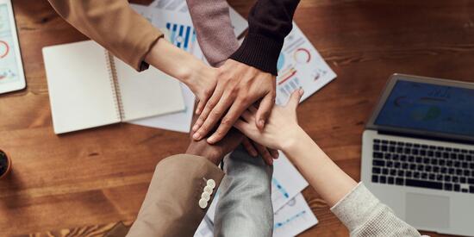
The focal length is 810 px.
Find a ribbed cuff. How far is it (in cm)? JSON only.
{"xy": [259, 53], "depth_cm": 155.0}
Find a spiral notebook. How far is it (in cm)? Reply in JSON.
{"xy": [103, 89], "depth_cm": 169.7}
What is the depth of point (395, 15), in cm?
175.5
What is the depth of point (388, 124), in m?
1.638
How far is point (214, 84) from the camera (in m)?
1.574
